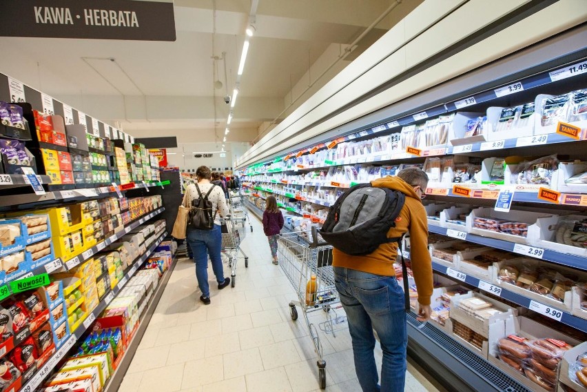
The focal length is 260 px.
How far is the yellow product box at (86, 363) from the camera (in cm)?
191.3
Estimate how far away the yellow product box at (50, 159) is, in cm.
170.0
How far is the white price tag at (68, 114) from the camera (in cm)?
248.6
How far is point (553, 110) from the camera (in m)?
1.442
